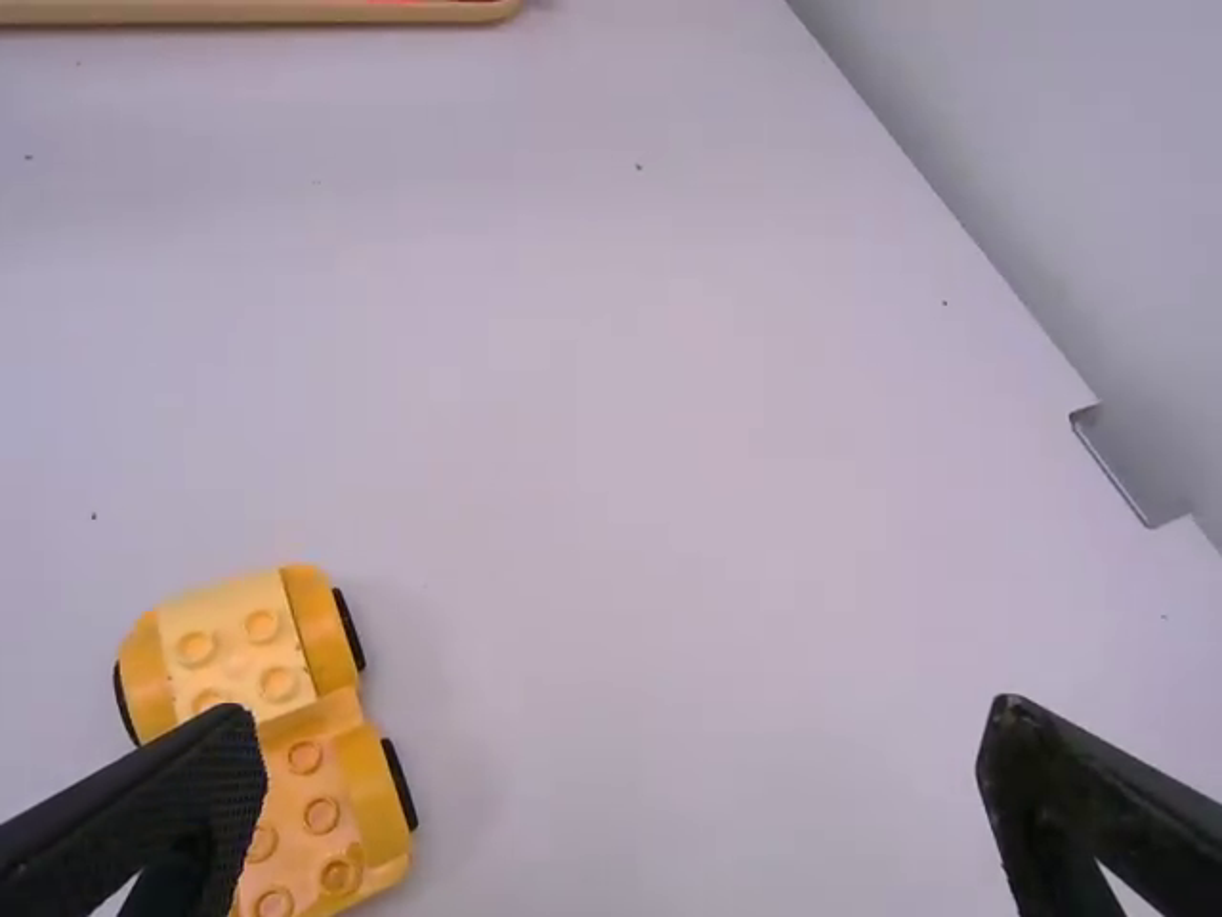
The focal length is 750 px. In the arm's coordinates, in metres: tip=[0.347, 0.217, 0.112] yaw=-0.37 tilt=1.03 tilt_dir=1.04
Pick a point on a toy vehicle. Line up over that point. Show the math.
Toy vehicle: at (270, 644)
Going straight down, the gripper lands at: (498, 847)
Gap right in the picture ≈ -0.066 m
Gap up in the picture ≈ 0.044 m
Picture right, in the arm's axes = (cos(yaw), sin(yaw)) = (cos(-0.37), sin(-0.37)) = (0.932, -0.362)
Picture up, in the arm's axes = (-sin(yaw), cos(yaw)) = (0.362, 0.932)
Move = gap right × picture right + gap up × picture up = -0.066 × (0.932, -0.362) + 0.044 × (0.362, 0.932) = (-0.046, 0.065) m
Goal = tip + move = (0.347, 0.217) + (-0.046, 0.065) = (0.301, 0.282) m
Length of the move = √((-0.046)² + 0.065²) = 0.080 m
Lined up before the move (within 0.02 m)? 0.080 ≥ 0.02, so no
